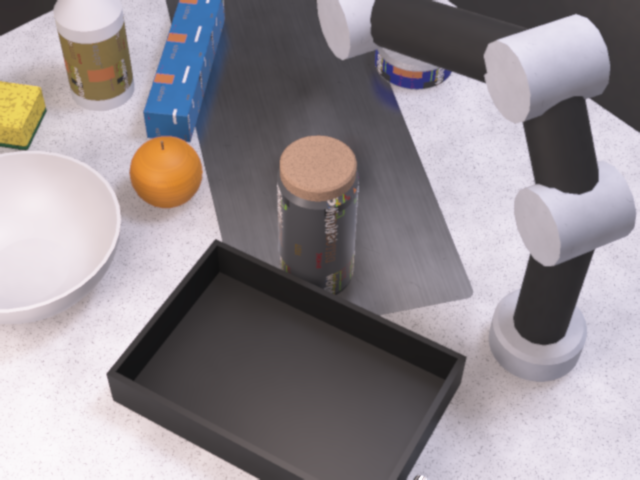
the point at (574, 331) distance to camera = 93.1 cm
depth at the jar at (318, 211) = 88.6 cm
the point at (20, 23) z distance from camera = 244.0 cm
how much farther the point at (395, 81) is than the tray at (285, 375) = 21.8 cm
